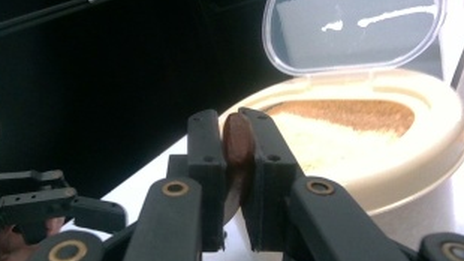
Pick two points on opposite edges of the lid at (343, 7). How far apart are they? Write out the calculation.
Physical span: about 15.7 cm
Edges: (265, 7), (442, 7)
Span in the image = 442 - 265 = 177 px
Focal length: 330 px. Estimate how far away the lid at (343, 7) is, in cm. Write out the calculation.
Depth = focal length * physical span / span in the image = 330 * 15.7 / 177 = 29.3 cm
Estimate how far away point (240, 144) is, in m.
0.092
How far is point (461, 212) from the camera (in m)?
0.307
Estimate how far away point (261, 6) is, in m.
1.417
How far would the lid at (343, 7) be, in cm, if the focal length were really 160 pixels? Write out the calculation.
Depth = focal length * physical span / span in the image = 160 * 15.7 / 177 = 14.2 cm
